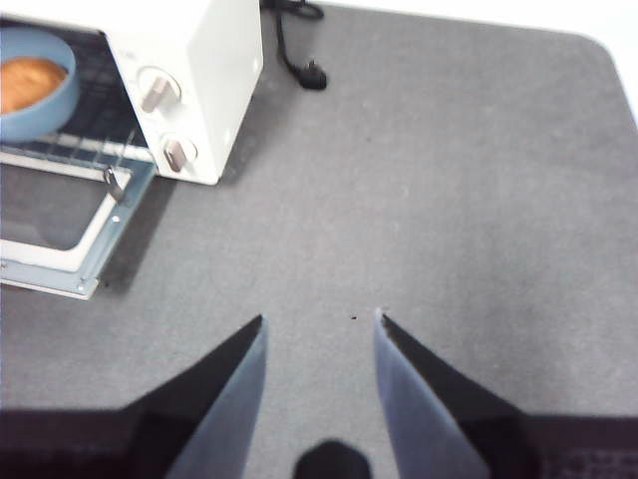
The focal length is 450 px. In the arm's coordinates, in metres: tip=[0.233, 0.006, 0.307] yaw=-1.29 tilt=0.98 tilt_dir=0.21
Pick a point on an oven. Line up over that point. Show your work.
Oven: pixel (214, 70)
Spot straight below the gripper: (288, 470)
Error right in the picture ≈ -0.089 m
Error up in the picture ≈ 0.304 m
Picture right, in the arm's axes = (cos(yaw), sin(yaw)) = (cos(-1.29), sin(-1.29)) = (0.277, -0.961)
Picture up, in the arm's axes = (-sin(yaw), cos(yaw)) = (0.961, 0.277)
Move = error right × picture right + error up × picture up = -0.089 × (0.277, -0.961) + 0.304 × (0.961, 0.277) = (0.267, 0.170) m
New position = tip + move = (0.233, 0.006) + (0.267, 0.170) = (0.500, 0.176) m
Length of the move = √(0.267² + 0.170²) = 0.317 m
Lined up before moving (within 0.02 m)? 0.317 ≥ 0.02, so no
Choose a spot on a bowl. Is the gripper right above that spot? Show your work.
Bowl: pixel (60, 100)
Spot straight below the gripper: (288, 470)
Error right in the picture ≈ -0.222 m
Error up in the picture ≈ 0.273 m
Picture right, in the arm's axes = (cos(yaw), sin(yaw)) = (cos(-1.29), sin(-1.29)) = (0.277, -0.961)
Picture up, in the arm's axes = (-sin(yaw), cos(yaw)) = (0.961, 0.277)
Move = error right × picture right + error up × picture up = -0.222 × (0.277, -0.961) + 0.273 × (0.961, 0.277) = (0.201, 0.289) m
New position = tip + move = (0.233, 0.006) + (0.201, 0.289) = (0.434, 0.295) m
Length of the move = √(0.201² + 0.289²) = 0.352 m
Lined up (within 0.02 m)? 0.352 ≥ 0.02, so no
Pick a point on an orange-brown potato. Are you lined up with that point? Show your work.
Orange-brown potato: pixel (30, 82)
Spot straight below the gripper: (288, 470)
Error right in the picture ≈ -0.250 m
Error up in the picture ≈ 0.287 m
Picture right, in the arm's axes = (cos(yaw), sin(yaw)) = (cos(-1.29), sin(-1.29)) = (0.277, -0.961)
Picture up, in the arm's axes = (-sin(yaw), cos(yaw)) = (0.961, 0.277)
Move = error right × picture right + error up × picture up = -0.250 × (0.277, -0.961) + 0.287 × (0.961, 0.277) = (0.207, 0.320) m
New position = tip + move = (0.233, 0.006) + (0.207, 0.320) = (0.440, 0.326) m
Length of the move = √(0.207² + 0.320²) = 0.381 m
Lined up (within 0.02 m)? 0.381 ≥ 0.02, so no
